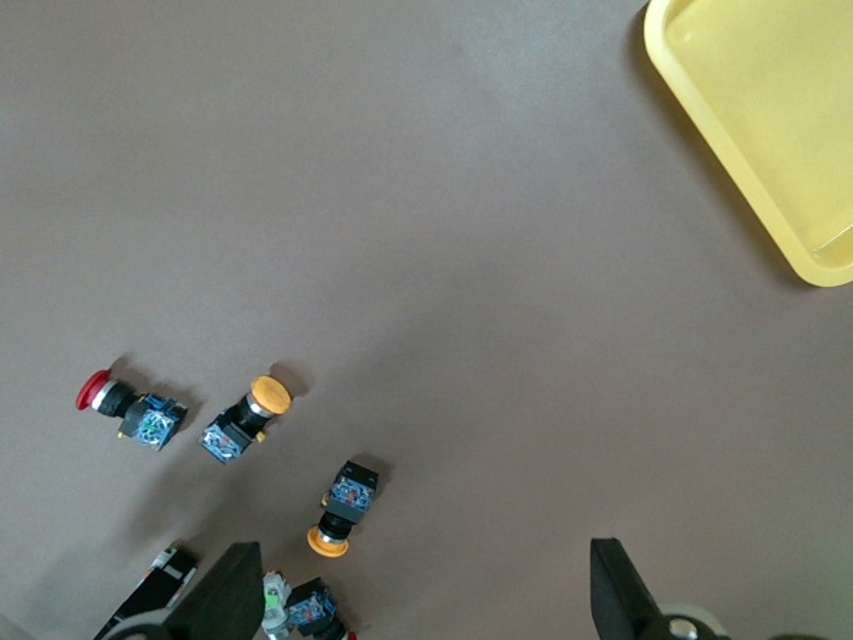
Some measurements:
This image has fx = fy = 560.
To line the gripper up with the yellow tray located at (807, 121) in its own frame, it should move 275 millimetres right and 201 millimetres up.
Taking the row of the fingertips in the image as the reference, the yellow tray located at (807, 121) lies above it.
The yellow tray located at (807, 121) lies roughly 442 millimetres from the fingertips.
